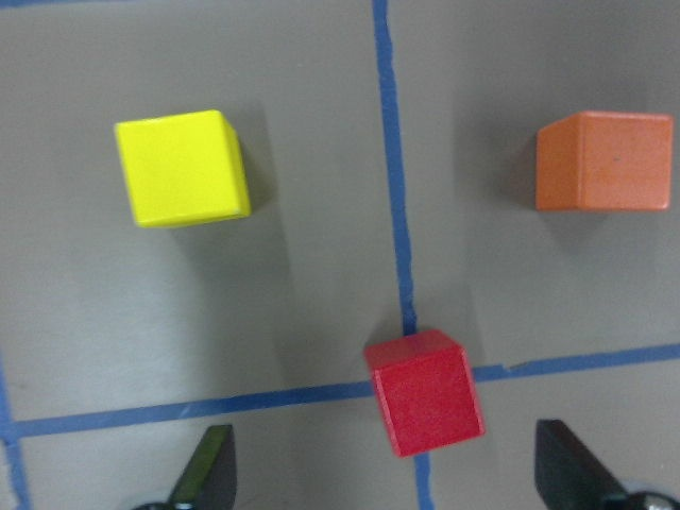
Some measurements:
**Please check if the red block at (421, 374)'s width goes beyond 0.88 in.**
Yep

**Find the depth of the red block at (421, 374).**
Approx. 246 mm

